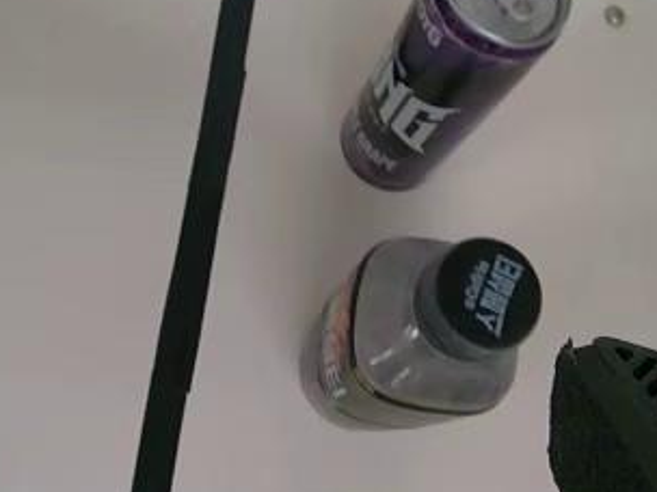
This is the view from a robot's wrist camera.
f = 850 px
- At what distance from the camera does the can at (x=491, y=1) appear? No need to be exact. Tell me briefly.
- 0.32 m or so.
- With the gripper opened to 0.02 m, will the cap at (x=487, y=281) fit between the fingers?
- no
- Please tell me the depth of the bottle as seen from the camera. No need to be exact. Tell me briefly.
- Looks like 0.30 m.
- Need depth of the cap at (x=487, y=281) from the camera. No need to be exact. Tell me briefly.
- Roughly 0.28 m.
